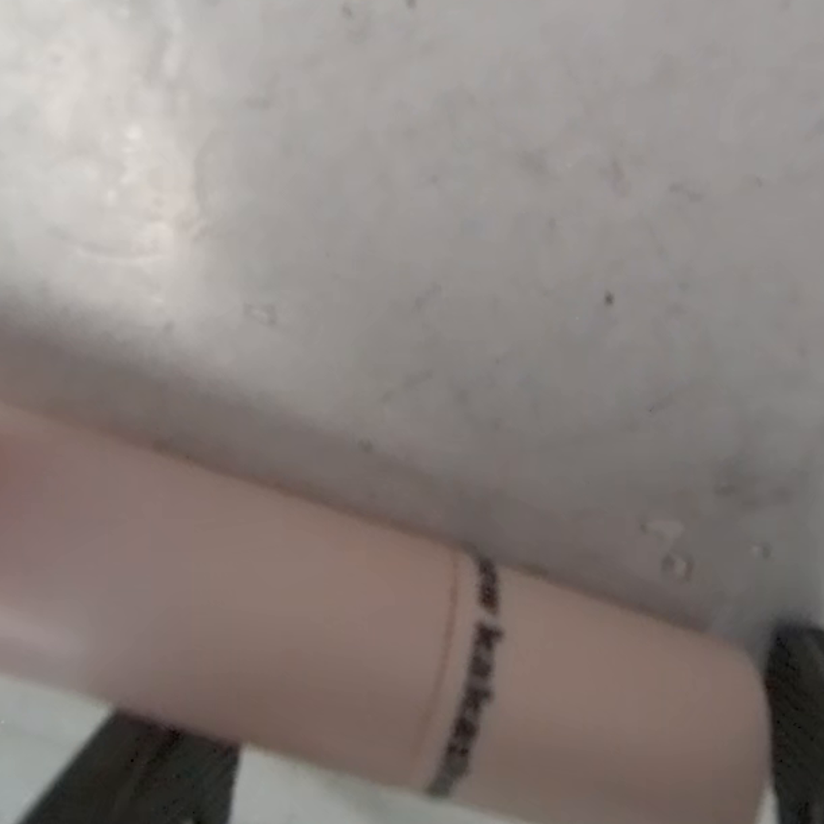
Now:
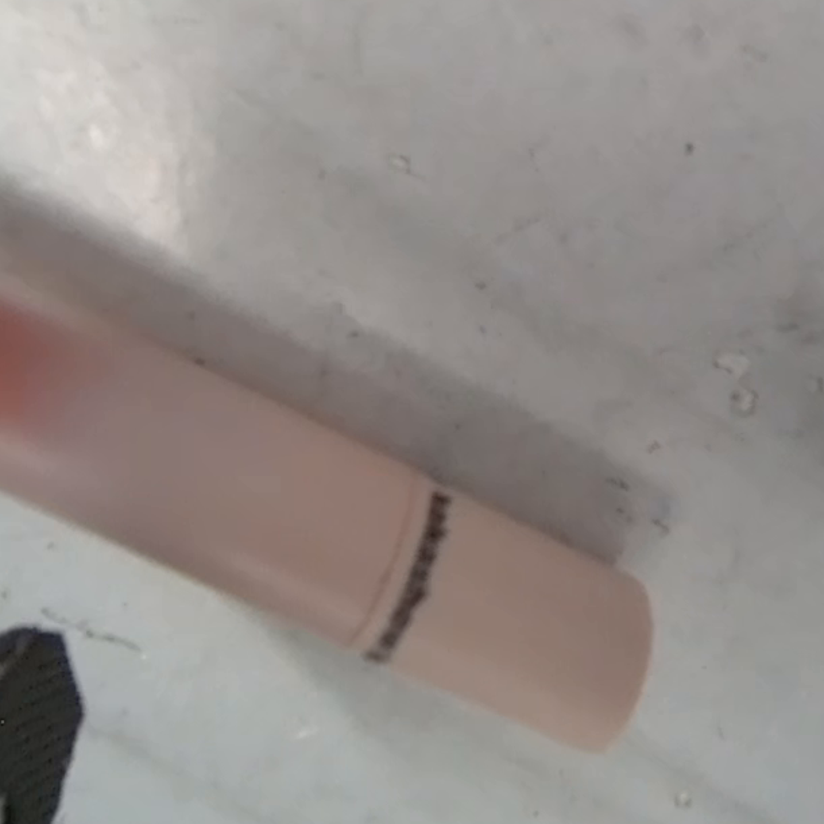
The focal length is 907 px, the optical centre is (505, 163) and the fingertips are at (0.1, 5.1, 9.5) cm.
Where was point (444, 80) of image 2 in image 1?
[310, 222]
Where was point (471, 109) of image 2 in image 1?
[345, 255]
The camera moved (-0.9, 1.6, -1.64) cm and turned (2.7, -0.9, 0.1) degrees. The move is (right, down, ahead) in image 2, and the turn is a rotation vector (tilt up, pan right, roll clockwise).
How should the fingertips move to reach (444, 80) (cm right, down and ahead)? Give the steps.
In image 1: (310, 222)
Lens distortion: small
Corrected for the turn = (310, 222) rotated by (-2.7, 0.9, -0.1) degrees = (324, 265)
Disparity in y = 265 - 80 = 185 px
Pixels from centre = 265 - 163 = 102 px
Depth = (focal length * move down - pixels from centre * move ahead) / disparity = (907 * 1.6 - 102 * (-1.64)) / 185 = (1451.2 - (-167.28)) / 185 = 1618.48 / 185 = 8.7 cm
Right of the camera = (x - centre x) * depth / focal length = (444 - 505) * 8.7 / 907 = -0.6 cm
Down from the camera = (y - centre y) * depth / focal length = (80 - 163) * 8.7 / 907 = -0.8 cm
From the fingertips = (right, down, depth) - fingertips = (-0.6, -0.8, 8.7) - (0.1, 5.1, 9.5) = (-0.7, -5.9, -0.8) cm
Between the fingers? no
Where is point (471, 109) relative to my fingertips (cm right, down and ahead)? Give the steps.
In image 1: (345, 255)
Lens distortion: small
Corrected for the turn = (345, 255) rotated by (-2.7, 0.9, -0.1) degrees = (359, 298)
Disparity in y = 298 - 109 = 189 px
Pixels from centre = 298 - 163 = 135 px
Depth = (focal length * move down - pixels from centre * move ahead) / disparity = (907 * 1.6 - 135 * (-1.64)) / 189 = (1451.2 - (-221.4)) / 189 = 1672.6 / 189 = 8.8 cm
Right of the camera = (x - centre x) * depth / focal length = (471 - 505) * 8.8 / 907 = -0.3 cm
Down from the camera = (y - centre y) * depth / focal length = (109 - 163) * 8.8 / 907 = -0.5 cm
From the fingertips = (right, down, depth) - fingertips = (-0.3, -0.5, 8.8) - (0.1, 5.1, 9.5) = (-0.4, -5.6, -0.7) cm
Between the fingers? no
